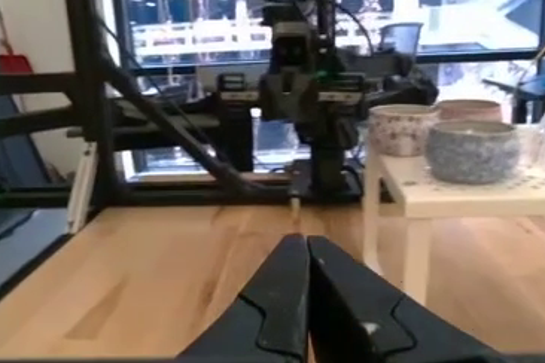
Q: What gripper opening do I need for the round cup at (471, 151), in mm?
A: 60 millimetres, roughly.
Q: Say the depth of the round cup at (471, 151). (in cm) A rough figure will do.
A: Looks like 32 centimetres.
